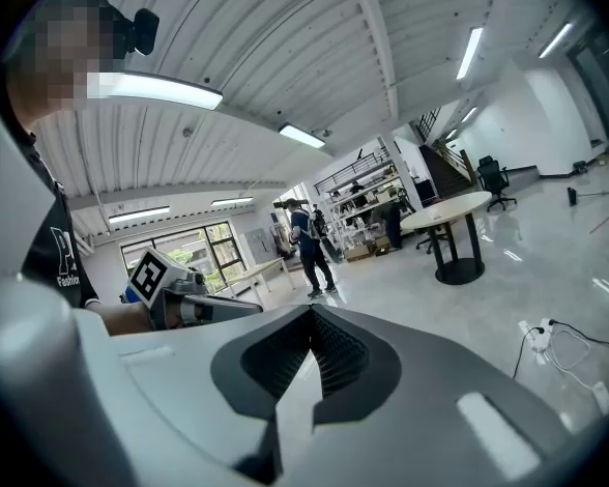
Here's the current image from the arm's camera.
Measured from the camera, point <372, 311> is 1.6 m away.
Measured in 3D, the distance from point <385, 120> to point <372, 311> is 4.2 m.
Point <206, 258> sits 4.6 m from the camera.
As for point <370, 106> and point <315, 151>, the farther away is point <315, 151>.
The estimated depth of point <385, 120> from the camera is 2.9 m.
